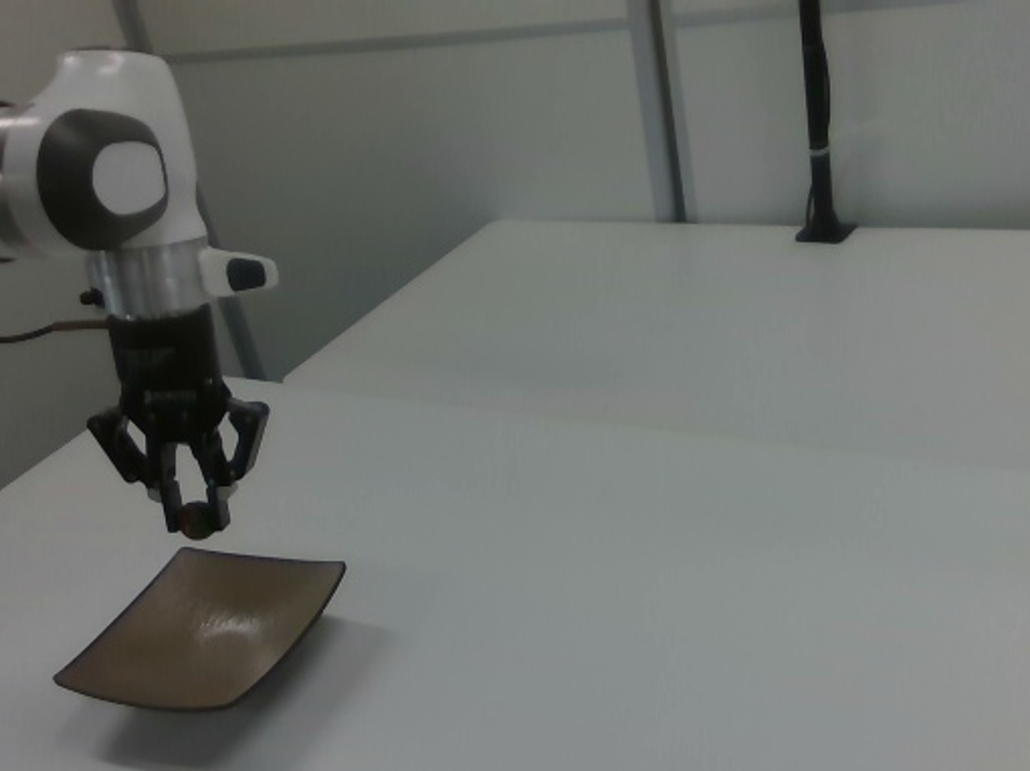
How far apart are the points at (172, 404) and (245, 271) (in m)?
0.12
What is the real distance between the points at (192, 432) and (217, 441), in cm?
3.2
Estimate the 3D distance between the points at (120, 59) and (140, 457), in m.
0.31
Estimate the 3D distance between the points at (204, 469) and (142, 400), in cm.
7.0
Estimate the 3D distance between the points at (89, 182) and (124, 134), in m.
0.05
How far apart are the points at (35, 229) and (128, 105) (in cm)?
11.4
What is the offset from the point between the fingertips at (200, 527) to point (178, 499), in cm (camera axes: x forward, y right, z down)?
-0.2, -1.7, -2.3
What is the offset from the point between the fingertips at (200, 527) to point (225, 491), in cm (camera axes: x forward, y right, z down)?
-2.1, 2.5, -2.9
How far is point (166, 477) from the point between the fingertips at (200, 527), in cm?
5.0
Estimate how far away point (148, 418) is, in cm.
93.1
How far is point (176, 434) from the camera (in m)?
0.94
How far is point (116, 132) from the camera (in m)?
0.79
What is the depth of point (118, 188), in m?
0.79
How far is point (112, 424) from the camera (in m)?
0.95
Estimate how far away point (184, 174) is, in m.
0.87
